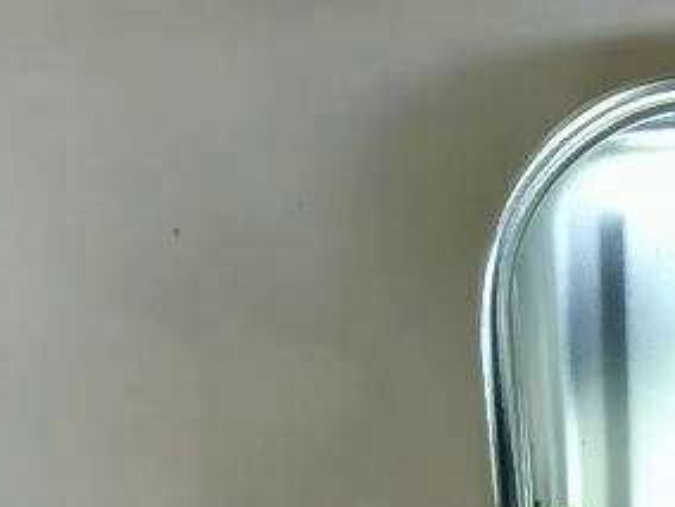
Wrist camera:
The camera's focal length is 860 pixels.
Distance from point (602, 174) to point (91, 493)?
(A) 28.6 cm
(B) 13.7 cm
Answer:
(B)
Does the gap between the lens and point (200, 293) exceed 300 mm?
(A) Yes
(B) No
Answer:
(B)
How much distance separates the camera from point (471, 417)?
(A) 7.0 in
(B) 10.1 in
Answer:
(A)
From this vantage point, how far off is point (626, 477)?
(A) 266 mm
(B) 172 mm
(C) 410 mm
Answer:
(B)
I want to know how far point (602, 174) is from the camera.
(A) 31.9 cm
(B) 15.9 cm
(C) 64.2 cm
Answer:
(B)
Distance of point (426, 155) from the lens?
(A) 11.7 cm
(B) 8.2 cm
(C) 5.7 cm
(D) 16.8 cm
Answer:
(D)
